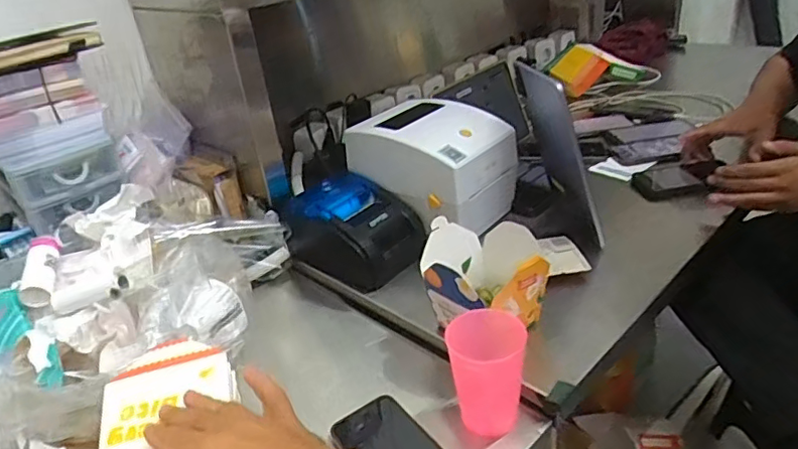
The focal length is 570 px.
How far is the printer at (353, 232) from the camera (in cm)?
84.1
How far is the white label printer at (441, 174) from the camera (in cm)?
90.6
